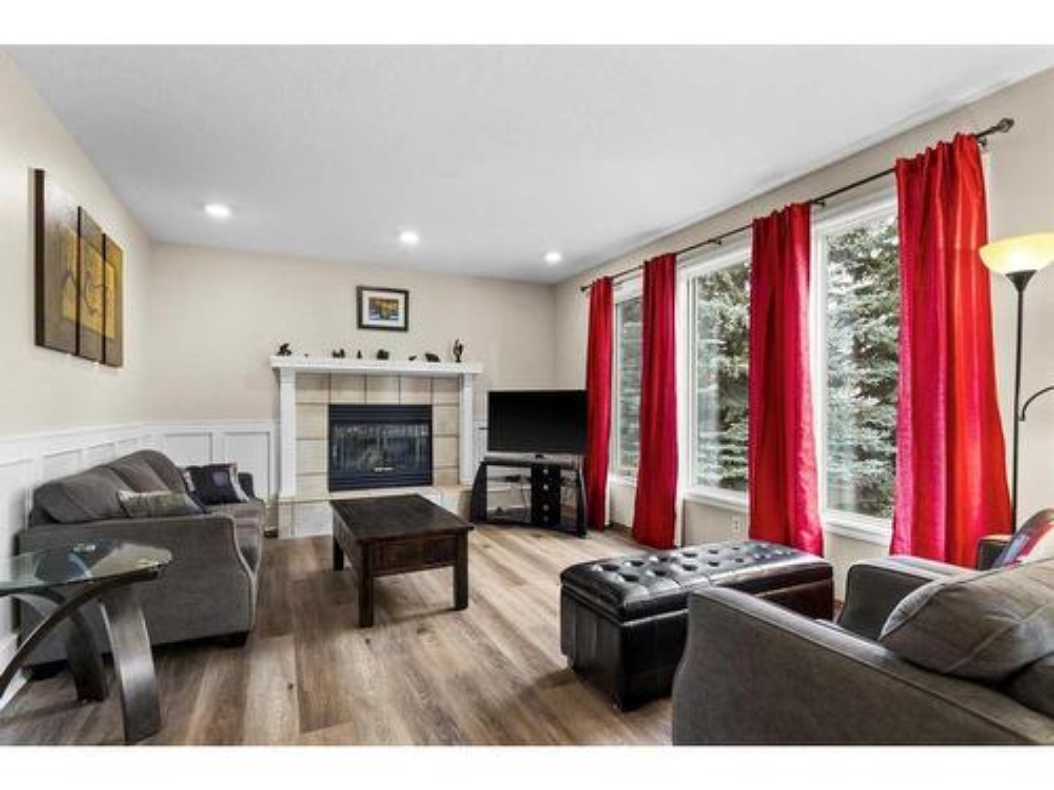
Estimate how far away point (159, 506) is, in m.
2.38
